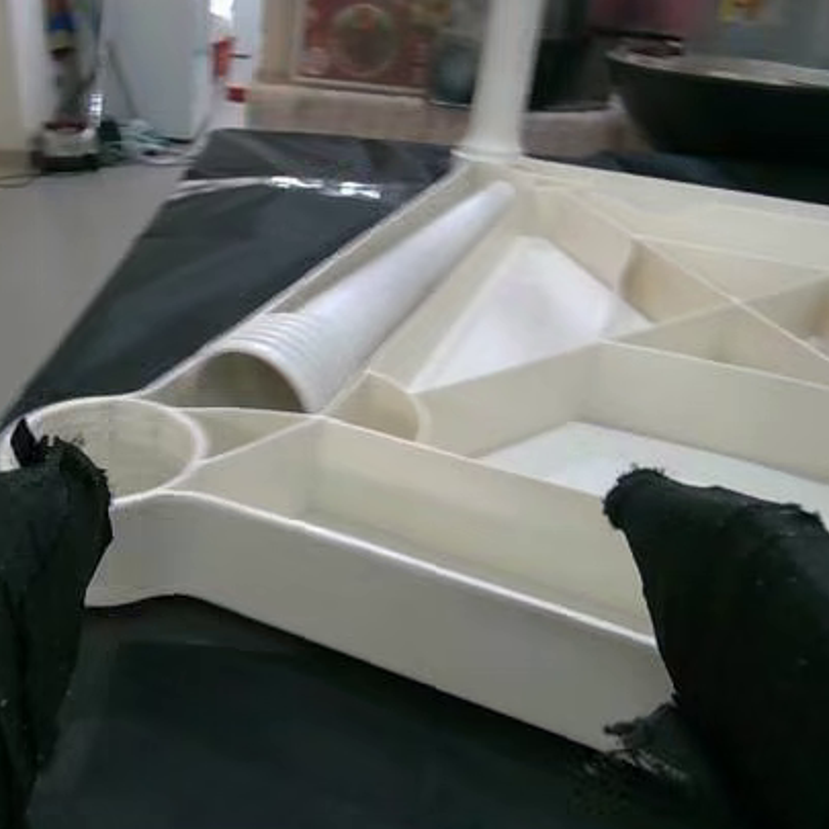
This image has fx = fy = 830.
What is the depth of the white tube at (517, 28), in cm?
57.0
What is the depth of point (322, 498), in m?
0.246
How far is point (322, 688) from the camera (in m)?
0.190
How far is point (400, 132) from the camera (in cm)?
107.1
